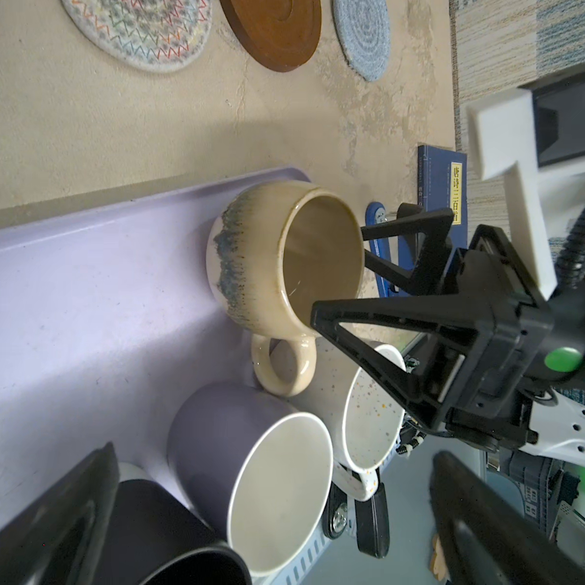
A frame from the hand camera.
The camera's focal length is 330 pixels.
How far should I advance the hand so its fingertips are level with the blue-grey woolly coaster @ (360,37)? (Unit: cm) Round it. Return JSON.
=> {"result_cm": 35}
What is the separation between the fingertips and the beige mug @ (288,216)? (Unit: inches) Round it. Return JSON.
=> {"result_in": 5}
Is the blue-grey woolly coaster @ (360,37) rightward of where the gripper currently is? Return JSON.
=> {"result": true}
